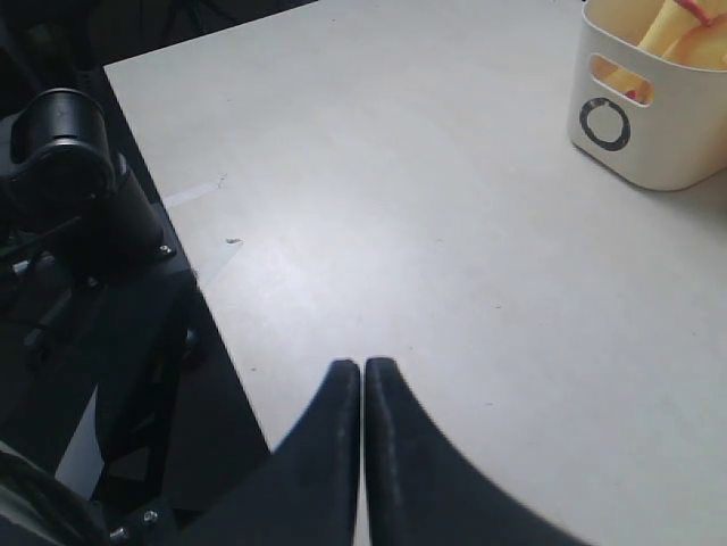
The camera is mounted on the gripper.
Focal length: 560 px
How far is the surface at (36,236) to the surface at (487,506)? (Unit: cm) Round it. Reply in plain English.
Going straight from the surface at (36,236) to the surface at (487,506) covers 48 cm.
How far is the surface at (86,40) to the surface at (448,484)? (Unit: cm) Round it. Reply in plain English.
Going straight from the surface at (86,40) to the surface at (448,484) covers 172 cm.
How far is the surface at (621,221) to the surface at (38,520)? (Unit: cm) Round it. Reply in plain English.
Going straight from the surface at (621,221) to the surface at (38,520) covers 53 cm.
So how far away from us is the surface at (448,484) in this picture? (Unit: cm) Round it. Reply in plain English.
The depth of the surface at (448,484) is 7 cm.
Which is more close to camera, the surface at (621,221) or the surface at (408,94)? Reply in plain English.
When the surface at (621,221) and the surface at (408,94) are compared by distance to the camera, the closer is the surface at (621,221).
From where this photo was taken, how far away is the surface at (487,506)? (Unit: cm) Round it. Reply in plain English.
Measured from the camera, the surface at (487,506) is 7 cm away.
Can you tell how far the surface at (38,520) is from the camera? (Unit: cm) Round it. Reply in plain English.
Measured from the camera, the surface at (38,520) is 34 cm away.
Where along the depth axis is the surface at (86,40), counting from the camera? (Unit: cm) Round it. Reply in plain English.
The camera sees the surface at (86,40) at a depth of 150 cm.
